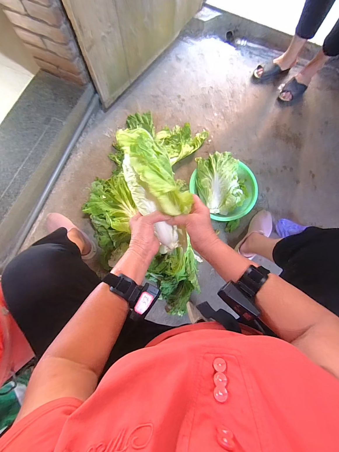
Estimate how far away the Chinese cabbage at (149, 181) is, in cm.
41.3
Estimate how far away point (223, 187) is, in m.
0.799
